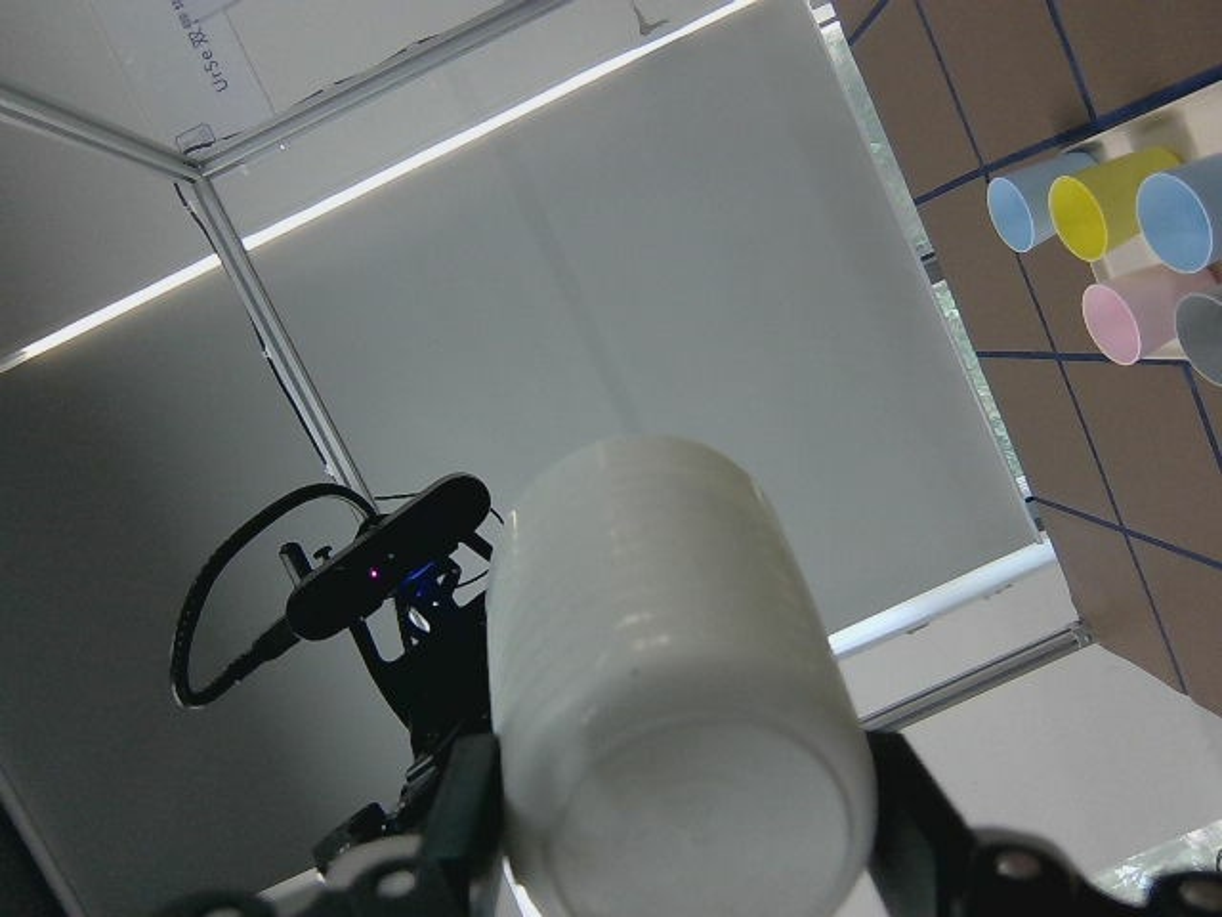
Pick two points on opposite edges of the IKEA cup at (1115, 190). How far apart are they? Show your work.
Actual span ≈ 6.5 cm
Edge pixels: (1106, 161), (1130, 235)
Span in the image = √((1130 - 1106)² + (235 - 161)²) = 78 px
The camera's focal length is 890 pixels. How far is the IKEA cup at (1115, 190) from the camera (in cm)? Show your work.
Depth = focal length × actual span / span in the image = 890 × 6.5 / 78 = 74.2 cm
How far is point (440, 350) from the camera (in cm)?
229.9
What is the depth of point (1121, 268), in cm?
85.9
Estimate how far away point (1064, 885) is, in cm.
10.5
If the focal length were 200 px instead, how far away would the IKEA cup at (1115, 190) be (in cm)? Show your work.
Depth = focal length × actual span / span in the image = 200 × 6.5 / 78 = 16.7 cm
